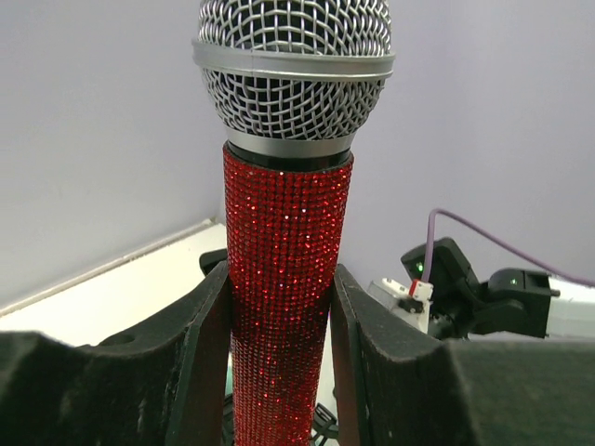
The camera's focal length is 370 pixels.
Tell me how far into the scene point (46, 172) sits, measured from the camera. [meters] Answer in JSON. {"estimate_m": 0.518}
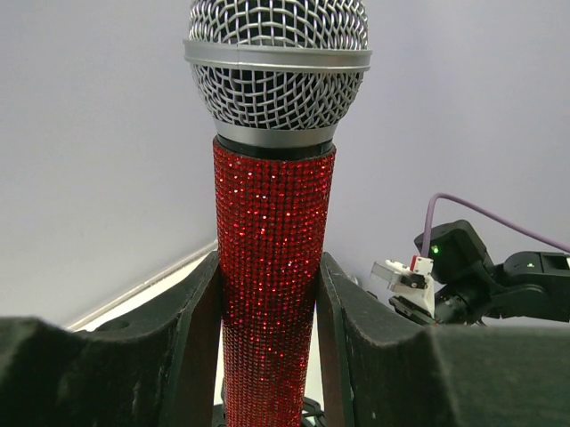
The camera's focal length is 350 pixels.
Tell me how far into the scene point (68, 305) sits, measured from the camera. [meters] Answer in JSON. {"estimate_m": 0.615}
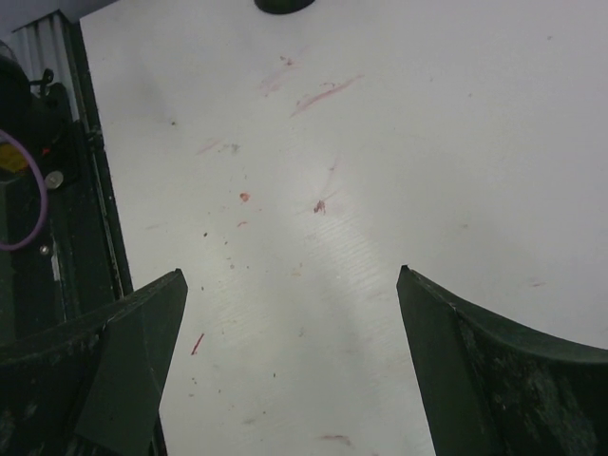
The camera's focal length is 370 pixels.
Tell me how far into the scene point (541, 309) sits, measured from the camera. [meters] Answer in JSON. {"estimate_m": 0.339}
